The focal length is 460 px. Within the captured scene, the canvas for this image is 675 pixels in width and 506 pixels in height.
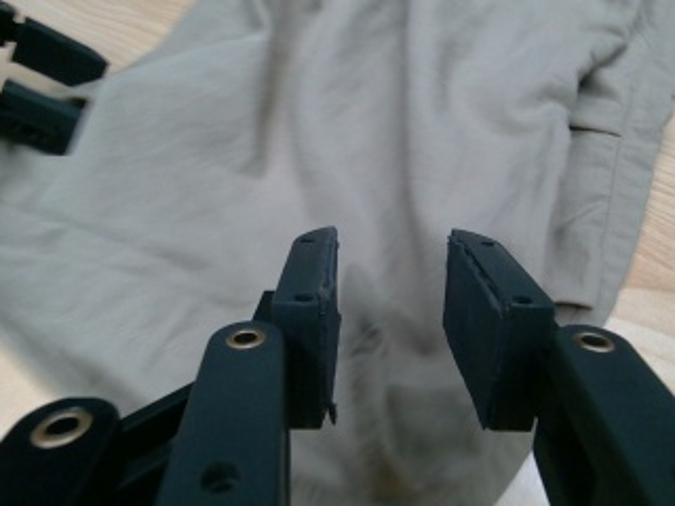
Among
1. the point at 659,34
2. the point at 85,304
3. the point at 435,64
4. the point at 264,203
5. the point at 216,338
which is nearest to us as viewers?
the point at 216,338

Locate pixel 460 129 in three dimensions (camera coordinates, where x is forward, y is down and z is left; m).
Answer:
(0.206, -0.056, -0.056)

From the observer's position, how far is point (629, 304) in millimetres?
159

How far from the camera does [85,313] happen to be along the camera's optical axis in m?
0.171

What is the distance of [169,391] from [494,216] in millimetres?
134

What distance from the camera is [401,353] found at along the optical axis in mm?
149

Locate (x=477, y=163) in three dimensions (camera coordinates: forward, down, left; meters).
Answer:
(0.195, -0.039, -0.060)

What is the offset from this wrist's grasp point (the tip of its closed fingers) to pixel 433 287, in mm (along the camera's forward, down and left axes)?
(51, 6, -21)

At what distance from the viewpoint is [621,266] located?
16.9 centimetres

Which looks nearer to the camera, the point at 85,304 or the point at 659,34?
the point at 85,304

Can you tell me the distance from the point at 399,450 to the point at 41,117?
202 millimetres

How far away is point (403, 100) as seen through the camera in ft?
0.721

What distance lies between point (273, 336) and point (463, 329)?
1.67 inches

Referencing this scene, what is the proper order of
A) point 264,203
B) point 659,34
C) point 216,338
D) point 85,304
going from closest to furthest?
1. point 216,338
2. point 85,304
3. point 264,203
4. point 659,34

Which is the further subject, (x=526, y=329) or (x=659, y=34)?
(x=659, y=34)

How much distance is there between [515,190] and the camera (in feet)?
0.618

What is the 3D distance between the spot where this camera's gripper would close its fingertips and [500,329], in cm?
4.0

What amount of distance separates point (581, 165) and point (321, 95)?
0.126 m

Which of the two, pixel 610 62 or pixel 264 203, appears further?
pixel 610 62

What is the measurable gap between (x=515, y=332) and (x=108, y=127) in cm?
21.0

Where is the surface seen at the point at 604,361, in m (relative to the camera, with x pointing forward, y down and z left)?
(0.065, 0.016, -0.039)

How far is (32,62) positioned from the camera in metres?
0.241

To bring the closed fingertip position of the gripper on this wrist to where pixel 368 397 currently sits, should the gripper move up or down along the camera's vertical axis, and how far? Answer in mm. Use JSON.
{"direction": "down", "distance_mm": 37}

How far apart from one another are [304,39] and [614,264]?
0.192 metres

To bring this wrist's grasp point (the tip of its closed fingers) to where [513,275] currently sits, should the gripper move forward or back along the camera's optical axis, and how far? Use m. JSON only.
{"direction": "back", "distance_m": 0.029}

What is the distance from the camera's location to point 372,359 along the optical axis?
0.149m

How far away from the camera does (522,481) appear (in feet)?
0.368
